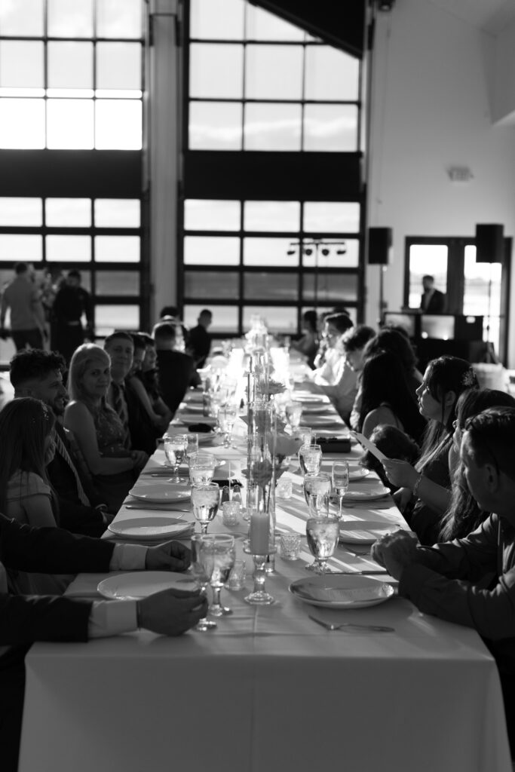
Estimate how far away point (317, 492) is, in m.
2.51
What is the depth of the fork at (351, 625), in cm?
184.1
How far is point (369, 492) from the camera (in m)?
3.04
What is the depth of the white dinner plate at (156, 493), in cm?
306.8
